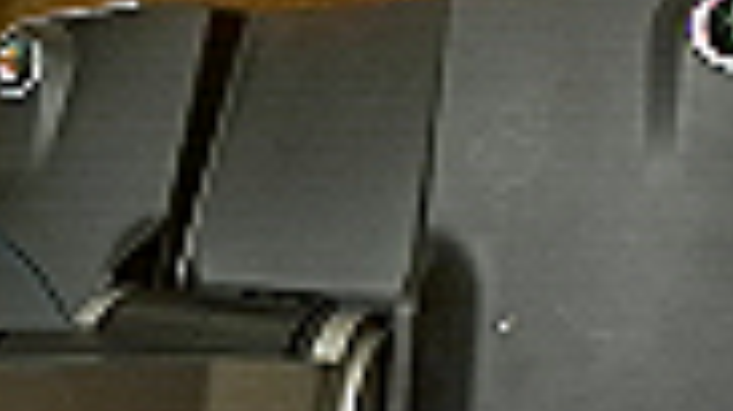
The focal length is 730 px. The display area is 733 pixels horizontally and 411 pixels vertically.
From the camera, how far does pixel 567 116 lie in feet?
1.454

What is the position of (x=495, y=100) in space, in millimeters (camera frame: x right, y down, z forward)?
(80, -66, 459)

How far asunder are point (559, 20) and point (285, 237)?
23.3 centimetres

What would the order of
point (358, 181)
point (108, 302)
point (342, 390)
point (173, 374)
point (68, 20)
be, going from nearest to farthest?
point (173, 374) → point (342, 390) → point (108, 302) → point (358, 181) → point (68, 20)

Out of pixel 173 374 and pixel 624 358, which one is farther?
pixel 624 358

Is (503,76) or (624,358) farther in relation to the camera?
(503,76)

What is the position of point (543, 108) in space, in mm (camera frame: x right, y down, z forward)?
(108, -59, 449)

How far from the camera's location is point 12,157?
58.7 cm

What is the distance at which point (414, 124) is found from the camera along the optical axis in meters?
0.513

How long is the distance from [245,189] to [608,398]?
287 mm

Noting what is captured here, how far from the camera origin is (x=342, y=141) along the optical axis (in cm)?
52.9

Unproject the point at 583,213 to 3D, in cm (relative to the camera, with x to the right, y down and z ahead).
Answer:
(12.5, 0.5, 42.6)

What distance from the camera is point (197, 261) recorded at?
531mm

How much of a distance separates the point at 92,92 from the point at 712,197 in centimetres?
45.3

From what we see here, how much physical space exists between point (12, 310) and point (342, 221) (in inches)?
10.51

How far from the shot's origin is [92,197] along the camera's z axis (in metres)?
0.545

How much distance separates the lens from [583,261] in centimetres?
41.8

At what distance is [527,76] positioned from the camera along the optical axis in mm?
458

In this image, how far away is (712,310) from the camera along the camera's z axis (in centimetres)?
39.6

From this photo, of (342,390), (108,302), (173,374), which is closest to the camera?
(173,374)

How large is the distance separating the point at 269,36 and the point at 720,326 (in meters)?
0.390

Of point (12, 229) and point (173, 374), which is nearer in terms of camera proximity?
point (173, 374)

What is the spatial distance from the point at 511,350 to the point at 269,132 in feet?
0.823
